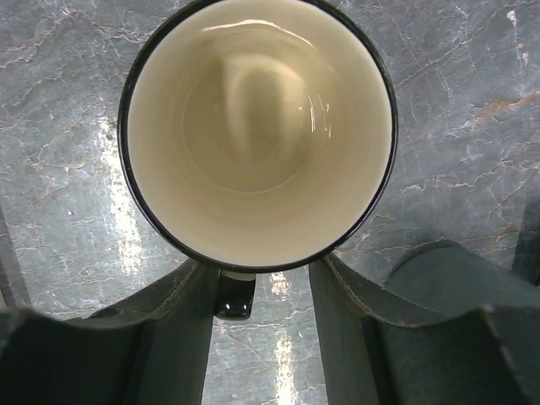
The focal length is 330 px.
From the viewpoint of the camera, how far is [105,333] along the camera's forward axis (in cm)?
4.6

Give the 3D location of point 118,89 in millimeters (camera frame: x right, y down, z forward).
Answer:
(-79, -60, 172)

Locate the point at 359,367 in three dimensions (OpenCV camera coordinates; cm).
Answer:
(2.0, 3.5, 7.1)

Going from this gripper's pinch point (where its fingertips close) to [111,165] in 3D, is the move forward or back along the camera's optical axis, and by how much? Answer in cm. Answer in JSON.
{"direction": "forward", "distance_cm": 3.3}

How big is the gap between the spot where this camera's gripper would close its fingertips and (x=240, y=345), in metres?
0.109

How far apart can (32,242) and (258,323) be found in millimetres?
146

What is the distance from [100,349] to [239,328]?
0.184 metres

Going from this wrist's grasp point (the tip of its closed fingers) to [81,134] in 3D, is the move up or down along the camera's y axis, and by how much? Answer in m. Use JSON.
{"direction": "up", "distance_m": 0.058}

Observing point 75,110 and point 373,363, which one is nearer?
point 373,363

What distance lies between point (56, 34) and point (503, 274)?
0.261 m

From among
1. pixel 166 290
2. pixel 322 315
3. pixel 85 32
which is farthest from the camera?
pixel 85 32

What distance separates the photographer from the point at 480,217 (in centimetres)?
21.7

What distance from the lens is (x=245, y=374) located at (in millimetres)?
231

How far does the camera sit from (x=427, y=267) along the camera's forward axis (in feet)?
0.652

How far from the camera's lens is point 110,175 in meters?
0.184

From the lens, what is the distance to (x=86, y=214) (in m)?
0.188

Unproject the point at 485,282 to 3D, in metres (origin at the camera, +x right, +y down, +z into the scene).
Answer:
(0.110, 0.040, 0.165)

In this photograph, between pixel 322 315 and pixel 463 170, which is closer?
pixel 322 315

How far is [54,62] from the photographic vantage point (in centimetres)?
16.5

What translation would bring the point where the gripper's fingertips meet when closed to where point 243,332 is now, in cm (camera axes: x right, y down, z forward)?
(-1.5, 6.6, 7.3)

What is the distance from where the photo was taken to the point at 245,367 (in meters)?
0.230

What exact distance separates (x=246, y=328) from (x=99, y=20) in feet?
0.648

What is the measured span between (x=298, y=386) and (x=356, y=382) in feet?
0.622

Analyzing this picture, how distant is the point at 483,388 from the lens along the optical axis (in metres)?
0.037

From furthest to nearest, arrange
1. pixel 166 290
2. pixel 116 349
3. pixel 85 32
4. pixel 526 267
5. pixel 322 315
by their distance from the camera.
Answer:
pixel 526 267 > pixel 85 32 > pixel 322 315 > pixel 166 290 > pixel 116 349

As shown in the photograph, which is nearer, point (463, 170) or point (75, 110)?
point (75, 110)

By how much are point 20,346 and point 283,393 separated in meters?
0.244
